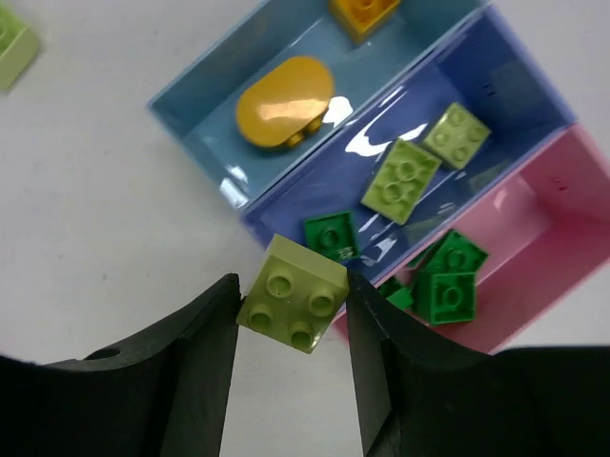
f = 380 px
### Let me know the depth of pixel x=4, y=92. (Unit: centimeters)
26.1 cm.

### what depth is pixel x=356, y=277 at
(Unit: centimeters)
13.3 cm.

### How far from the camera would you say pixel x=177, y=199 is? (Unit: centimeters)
26.9 cm.

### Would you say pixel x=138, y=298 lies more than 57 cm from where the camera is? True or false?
False.

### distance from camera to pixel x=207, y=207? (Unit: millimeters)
270 mm.

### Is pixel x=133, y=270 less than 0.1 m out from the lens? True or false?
False.

